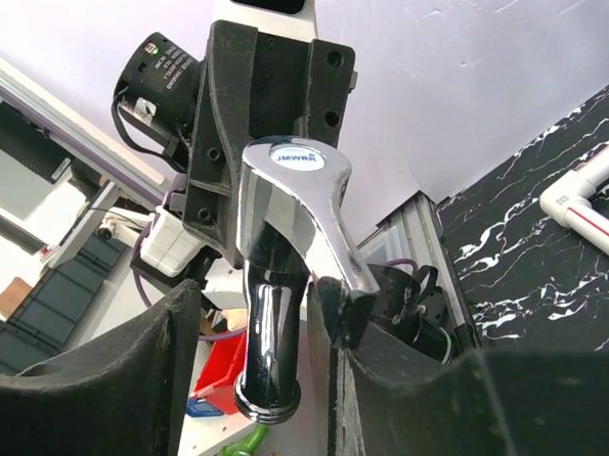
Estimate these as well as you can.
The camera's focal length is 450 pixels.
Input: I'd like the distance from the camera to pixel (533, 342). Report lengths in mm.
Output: 429 millimetres.
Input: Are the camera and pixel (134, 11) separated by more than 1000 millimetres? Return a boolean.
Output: False
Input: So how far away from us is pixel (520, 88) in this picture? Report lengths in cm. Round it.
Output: 64 centimetres.
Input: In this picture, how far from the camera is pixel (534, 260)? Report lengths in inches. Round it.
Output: 19 inches.
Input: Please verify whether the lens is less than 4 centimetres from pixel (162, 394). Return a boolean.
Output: False
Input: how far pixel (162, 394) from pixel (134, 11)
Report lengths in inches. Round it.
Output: 25 inches.
